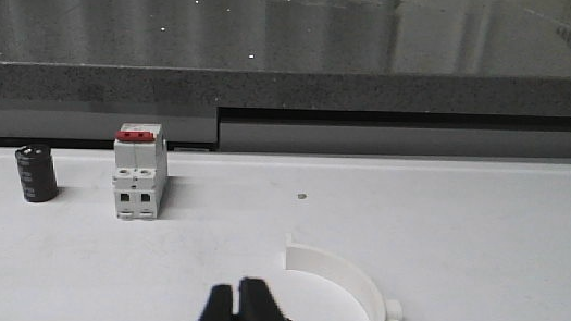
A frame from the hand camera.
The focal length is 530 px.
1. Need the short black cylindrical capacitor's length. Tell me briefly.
Around 5.2 centimeters, longest side.
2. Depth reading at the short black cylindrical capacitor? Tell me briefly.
47.1 centimeters.
